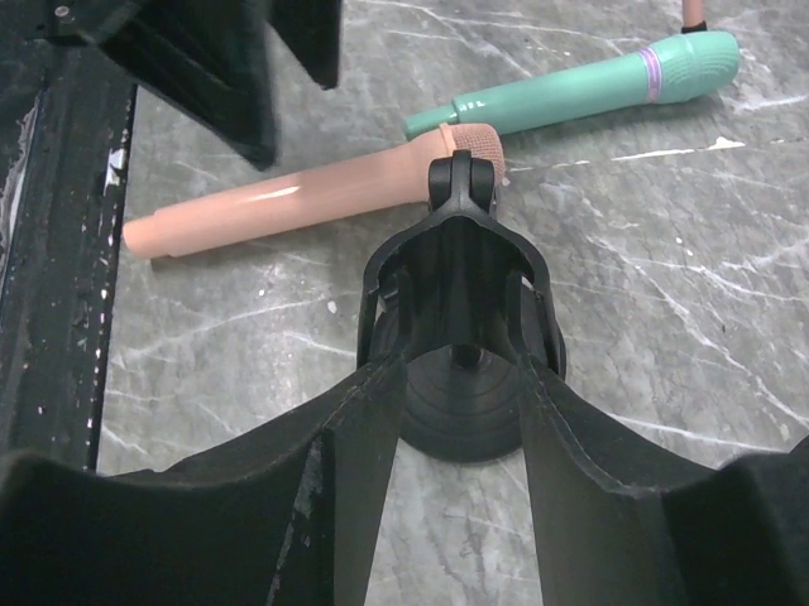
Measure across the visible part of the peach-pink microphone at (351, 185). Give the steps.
Physical span ≈ 23.3 cm
Endpoints: (127, 247), (500, 144)
Span in pixels = √((500 - 127)² + (247 - 144)²) = 387 px
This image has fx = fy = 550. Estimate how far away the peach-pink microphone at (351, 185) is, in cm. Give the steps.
Depth = focal length × physical span / span in pixels = 550 × 23.3 / 387 = 33.1 cm
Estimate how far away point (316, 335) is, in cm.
33.1
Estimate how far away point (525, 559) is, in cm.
28.6
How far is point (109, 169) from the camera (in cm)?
37.1
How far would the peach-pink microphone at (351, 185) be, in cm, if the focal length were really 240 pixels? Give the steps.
Depth = focal length × physical span / span in pixels = 240 × 23.3 / 387 = 14.4 cm
